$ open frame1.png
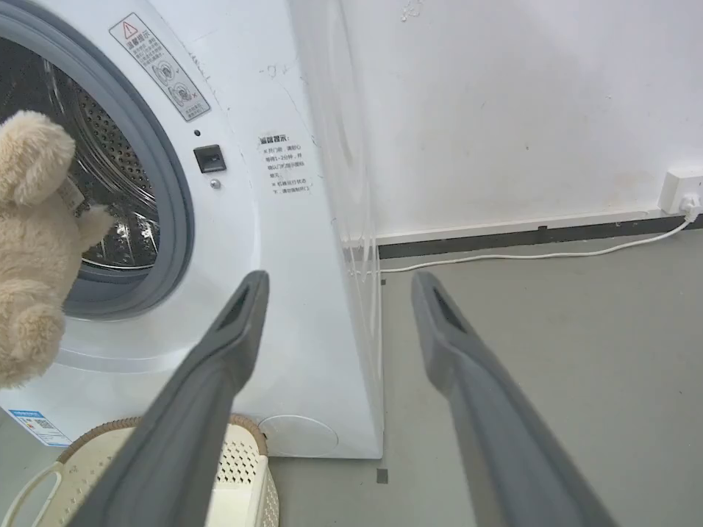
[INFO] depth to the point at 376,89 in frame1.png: 72.9 cm
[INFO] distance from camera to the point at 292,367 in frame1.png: 40.9 cm
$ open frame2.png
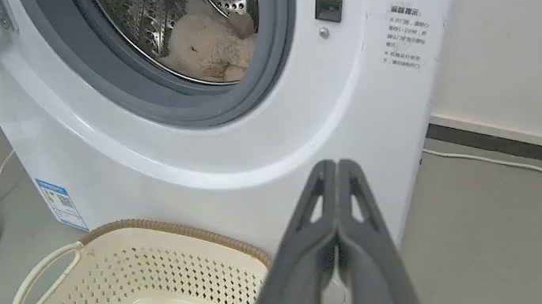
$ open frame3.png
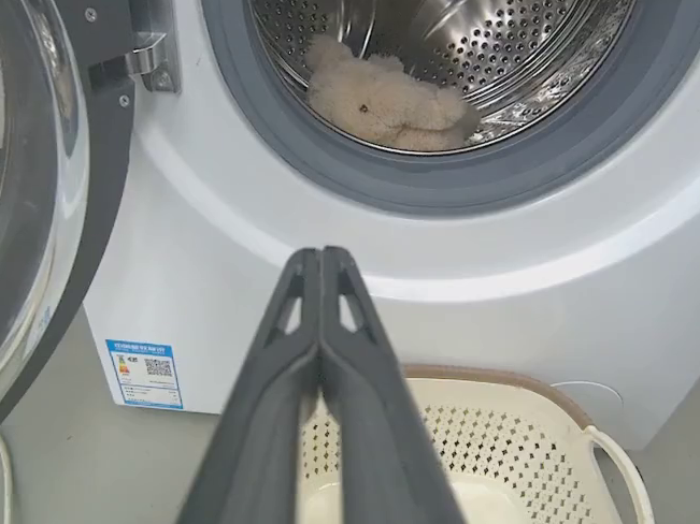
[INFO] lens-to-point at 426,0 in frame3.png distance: 68.7 cm
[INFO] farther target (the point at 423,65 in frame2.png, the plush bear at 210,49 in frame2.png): the plush bear at 210,49 in frame2.png
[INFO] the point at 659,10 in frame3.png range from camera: 34.8 cm
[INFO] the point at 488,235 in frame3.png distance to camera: 45.2 cm
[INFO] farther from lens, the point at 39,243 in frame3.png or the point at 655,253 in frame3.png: the point at 655,253 in frame3.png
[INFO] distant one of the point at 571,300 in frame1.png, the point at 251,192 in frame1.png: the point at 571,300 in frame1.png
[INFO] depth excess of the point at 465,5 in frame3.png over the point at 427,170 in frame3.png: 22.2 cm
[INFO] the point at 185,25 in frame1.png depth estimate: 22.1 cm
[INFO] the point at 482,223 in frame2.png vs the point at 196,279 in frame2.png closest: the point at 196,279 in frame2.png
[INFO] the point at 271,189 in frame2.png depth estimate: 45.0 cm
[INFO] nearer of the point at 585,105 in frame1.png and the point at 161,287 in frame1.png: the point at 161,287 in frame1.png
